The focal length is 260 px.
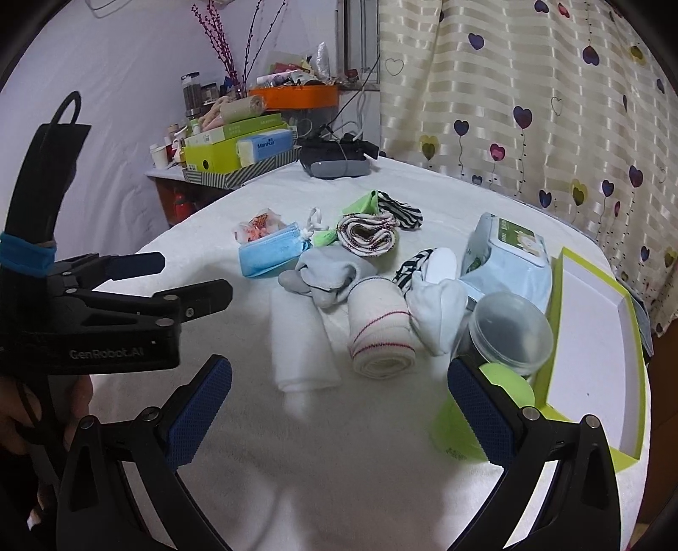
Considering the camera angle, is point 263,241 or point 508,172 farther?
point 508,172

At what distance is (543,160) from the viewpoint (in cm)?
46.3

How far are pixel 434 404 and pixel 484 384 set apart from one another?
112 mm

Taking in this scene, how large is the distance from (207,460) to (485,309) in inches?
9.07

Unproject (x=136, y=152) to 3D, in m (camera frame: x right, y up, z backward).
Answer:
(-0.843, 0.556, -0.745)

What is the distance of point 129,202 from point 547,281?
51.68 inches

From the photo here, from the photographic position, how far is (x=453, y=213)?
397 millimetres

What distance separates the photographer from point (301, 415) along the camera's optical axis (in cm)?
17.2

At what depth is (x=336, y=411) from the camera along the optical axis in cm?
17.4

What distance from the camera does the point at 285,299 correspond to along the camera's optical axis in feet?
0.745

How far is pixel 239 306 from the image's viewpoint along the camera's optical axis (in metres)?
0.250

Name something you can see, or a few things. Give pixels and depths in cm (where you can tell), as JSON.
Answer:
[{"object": "rolled striped-edge cloth", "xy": [368, 229], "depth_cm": 22.9}, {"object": "green jar", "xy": [457, 427], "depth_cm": 12.0}, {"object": "clear-lidded tub", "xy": [507, 328]}, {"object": "zebra-stripe sock", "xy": [403, 211], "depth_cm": 32.5}]

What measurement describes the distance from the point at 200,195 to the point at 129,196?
34.2 cm

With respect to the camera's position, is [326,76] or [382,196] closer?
[382,196]

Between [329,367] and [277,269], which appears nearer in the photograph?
[329,367]

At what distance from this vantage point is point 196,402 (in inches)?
2.88

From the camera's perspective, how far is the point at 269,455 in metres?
0.147

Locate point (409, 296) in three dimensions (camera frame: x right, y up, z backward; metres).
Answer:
(0.056, -0.009, -0.198)
